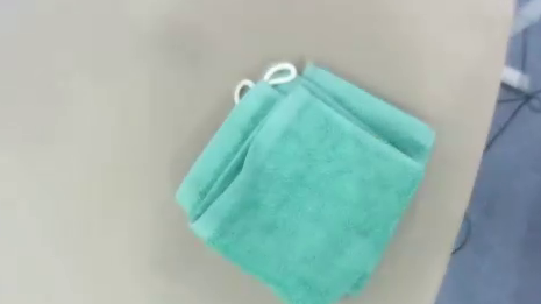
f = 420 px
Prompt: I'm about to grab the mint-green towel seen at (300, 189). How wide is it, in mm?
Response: 200 millimetres

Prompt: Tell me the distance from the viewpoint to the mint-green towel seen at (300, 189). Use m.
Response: 0.407 metres

